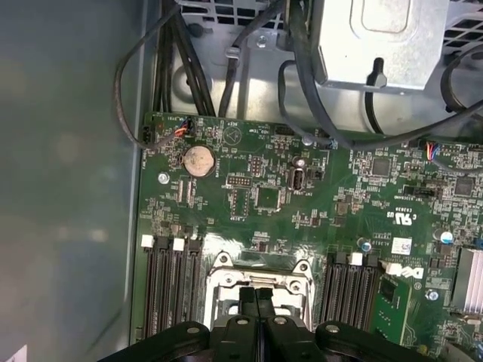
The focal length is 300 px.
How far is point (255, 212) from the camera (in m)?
0.206
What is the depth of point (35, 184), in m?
0.106
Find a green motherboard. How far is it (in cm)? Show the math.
Location: (244, 188)
Endpoints: (137, 227), (475, 242)
Span in the image = sqrt((475 - 137)^2 + (242 - 227)^2) = 338 px
True span: about 23.5 cm
Depth = focal length * true span / span in the image = 300 * 23.5 / 338 = 20.9 cm
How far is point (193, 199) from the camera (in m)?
0.206
